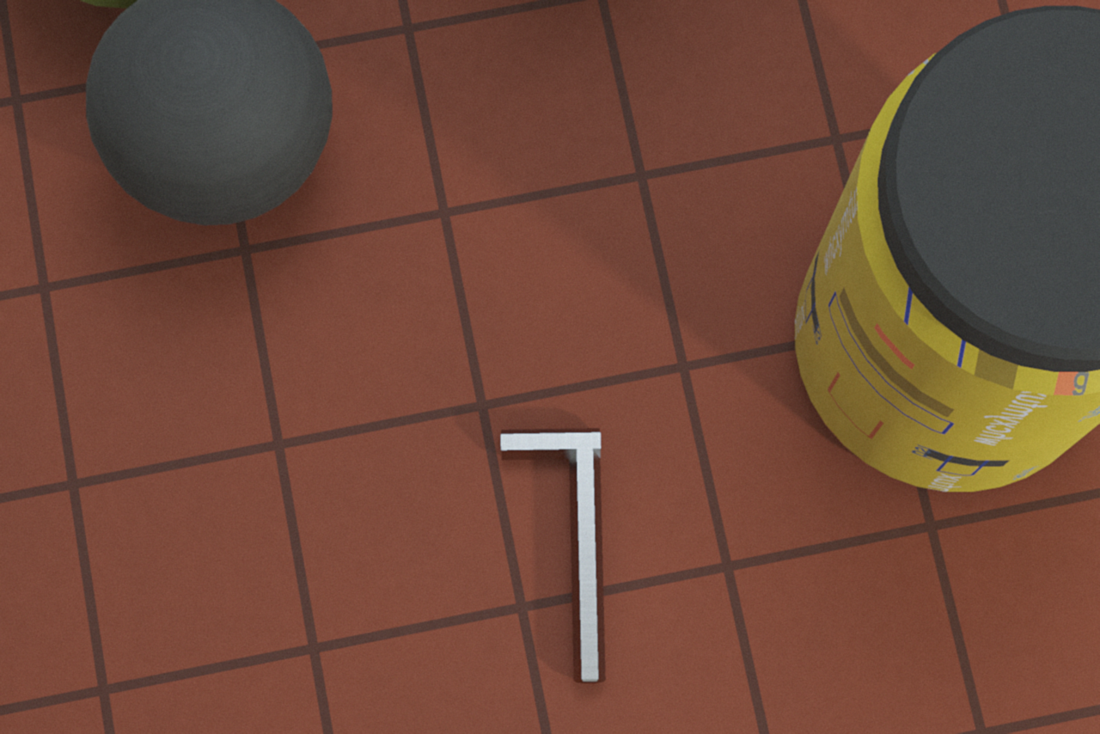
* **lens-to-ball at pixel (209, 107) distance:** 54 centimeters.
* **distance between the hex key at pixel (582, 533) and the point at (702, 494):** 4 centimeters.
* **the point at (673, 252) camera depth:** 60 centimeters.
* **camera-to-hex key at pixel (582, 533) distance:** 57 centimeters.
